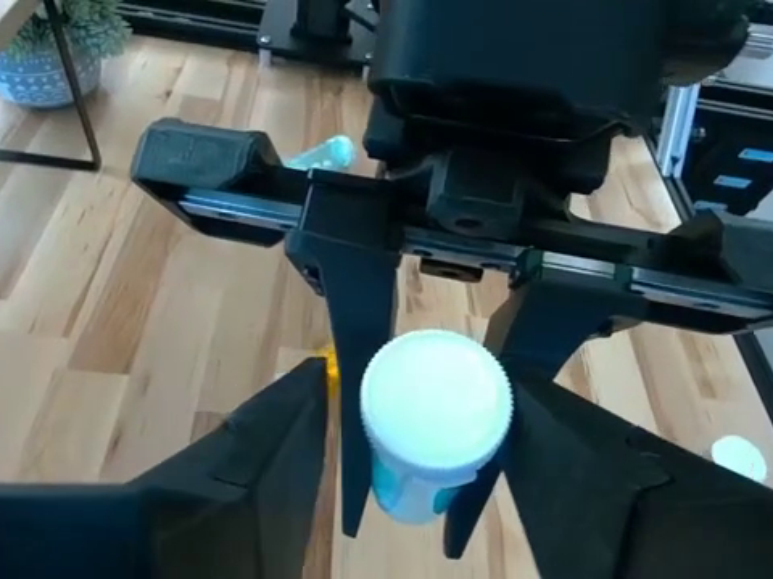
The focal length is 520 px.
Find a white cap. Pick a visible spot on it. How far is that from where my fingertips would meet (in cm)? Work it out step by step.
Where the fingertips would meet: at (419, 384), depth ≈ 11.0 cm
White cap: at (437, 402), depth ≈ 9.5 cm
Forward = object depth − fingertip depth = 9.5 − 11.0 = -1.5 cm
Right of the fingertips ≈ 0.2 cm
Down from the fingertips ≈ 0.1 cm
Straight-line distance = √(forward² + right² + down²) = √((-1.5)² + 0.2² + 0.1²) = 1.5 cm
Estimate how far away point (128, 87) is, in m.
0.48
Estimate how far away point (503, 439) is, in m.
0.10
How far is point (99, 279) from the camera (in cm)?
36.0
